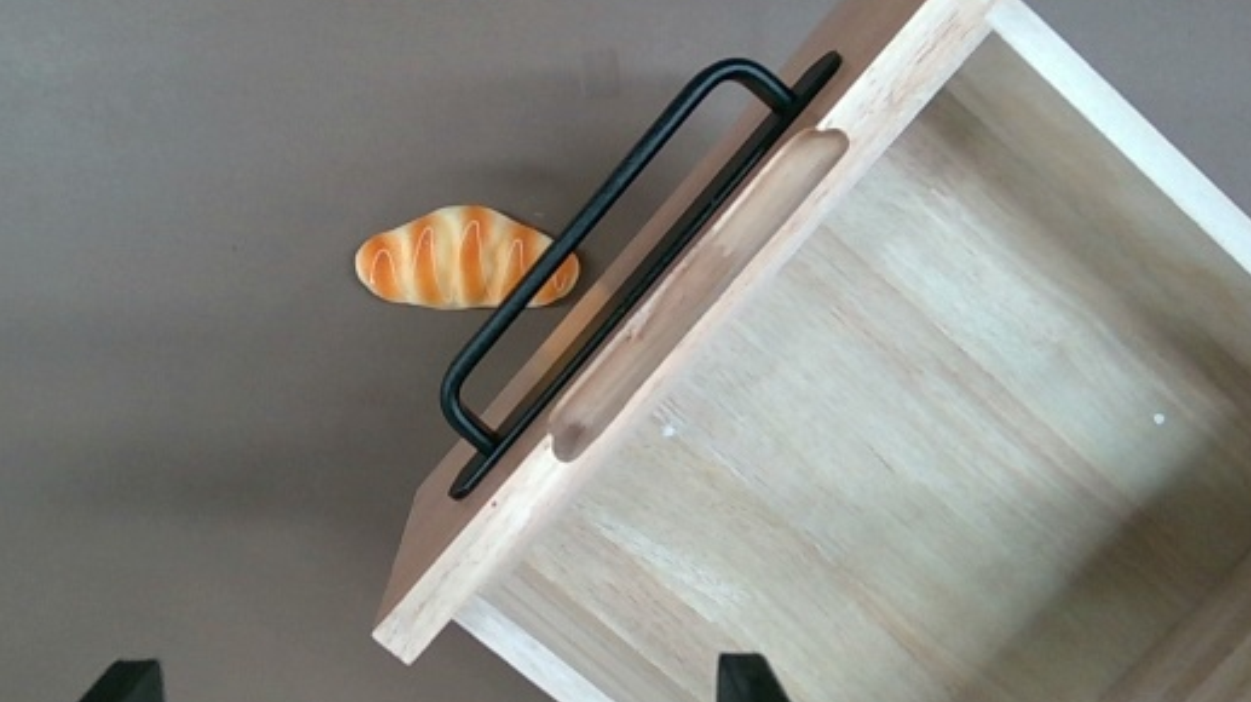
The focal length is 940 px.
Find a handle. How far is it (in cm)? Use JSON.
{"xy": [489, 444], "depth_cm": 32.4}
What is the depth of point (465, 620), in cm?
31.0
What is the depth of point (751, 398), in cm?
39.0
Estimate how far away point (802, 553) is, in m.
0.40
